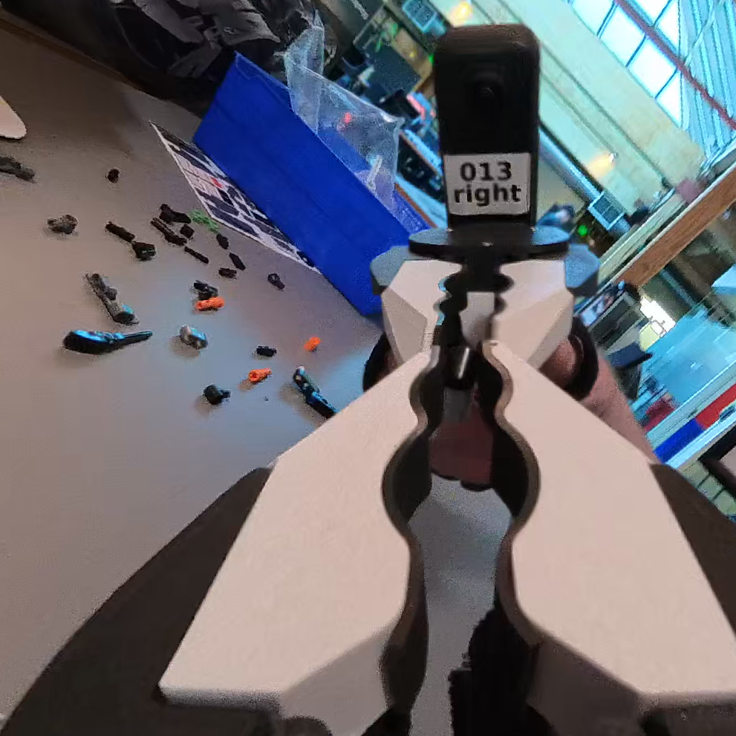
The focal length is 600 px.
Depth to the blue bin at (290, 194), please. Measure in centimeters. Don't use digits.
Sixty-seven centimetres
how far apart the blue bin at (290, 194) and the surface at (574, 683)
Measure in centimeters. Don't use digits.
Sixty-six centimetres
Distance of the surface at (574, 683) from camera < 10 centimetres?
Yes
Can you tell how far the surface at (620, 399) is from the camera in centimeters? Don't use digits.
Thirty-two centimetres
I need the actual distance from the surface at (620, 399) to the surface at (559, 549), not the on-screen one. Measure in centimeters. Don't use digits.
Twenty-seven centimetres
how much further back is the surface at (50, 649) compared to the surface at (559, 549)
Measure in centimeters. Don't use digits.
Eleven centimetres
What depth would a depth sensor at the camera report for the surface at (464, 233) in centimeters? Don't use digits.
Twenty-eight centimetres
